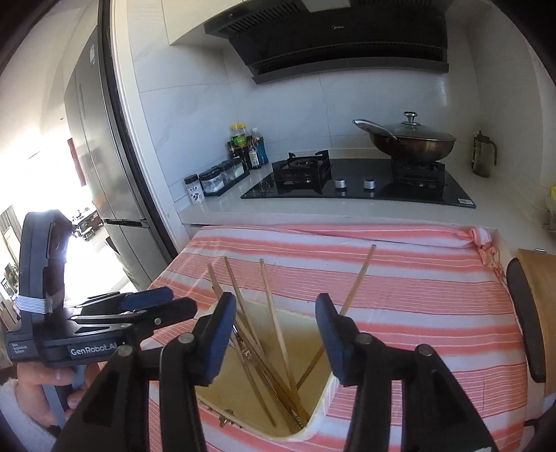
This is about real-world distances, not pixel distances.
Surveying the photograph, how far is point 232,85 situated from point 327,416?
1311 mm

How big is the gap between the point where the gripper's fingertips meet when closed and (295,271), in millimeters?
317

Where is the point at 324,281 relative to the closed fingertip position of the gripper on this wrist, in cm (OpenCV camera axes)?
(9.5, 4.3, 27.2)

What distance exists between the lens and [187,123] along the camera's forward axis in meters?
0.733

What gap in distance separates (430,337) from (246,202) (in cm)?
61.7

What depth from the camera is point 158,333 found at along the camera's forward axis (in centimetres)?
36.1

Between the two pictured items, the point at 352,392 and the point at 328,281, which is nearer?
the point at 352,392

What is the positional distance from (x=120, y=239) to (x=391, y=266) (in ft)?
4.824

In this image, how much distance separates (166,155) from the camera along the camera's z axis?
2.214ft

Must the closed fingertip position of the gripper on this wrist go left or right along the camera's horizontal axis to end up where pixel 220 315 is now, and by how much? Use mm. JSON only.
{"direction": "left", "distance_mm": 29}

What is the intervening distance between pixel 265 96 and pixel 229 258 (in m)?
0.857

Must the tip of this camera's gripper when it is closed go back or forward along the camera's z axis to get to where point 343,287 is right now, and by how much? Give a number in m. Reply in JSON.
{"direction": "forward", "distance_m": 0.248}

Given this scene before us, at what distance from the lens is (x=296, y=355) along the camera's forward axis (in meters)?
0.218

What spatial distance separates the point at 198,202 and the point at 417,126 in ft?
2.746

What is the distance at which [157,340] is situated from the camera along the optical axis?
1.135ft

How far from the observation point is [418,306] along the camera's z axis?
11.53 inches

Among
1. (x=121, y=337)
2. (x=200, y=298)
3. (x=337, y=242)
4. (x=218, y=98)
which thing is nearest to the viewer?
(x=121, y=337)

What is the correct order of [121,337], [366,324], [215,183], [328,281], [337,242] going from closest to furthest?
[121,337] → [366,324] → [328,281] → [337,242] → [215,183]

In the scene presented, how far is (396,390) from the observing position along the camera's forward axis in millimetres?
197

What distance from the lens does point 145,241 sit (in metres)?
0.926

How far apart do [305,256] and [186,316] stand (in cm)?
35.3

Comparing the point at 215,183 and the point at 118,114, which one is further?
the point at 215,183

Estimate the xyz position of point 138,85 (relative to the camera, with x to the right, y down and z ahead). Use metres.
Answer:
(-0.479, -0.544, 0.482)

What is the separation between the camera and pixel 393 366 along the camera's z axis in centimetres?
6.7

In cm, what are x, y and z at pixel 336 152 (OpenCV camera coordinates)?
(29.4, -42.1, 93.0)

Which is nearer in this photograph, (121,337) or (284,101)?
(121,337)

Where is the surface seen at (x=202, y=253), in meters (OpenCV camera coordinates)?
(-0.205, 0.037, 0.584)
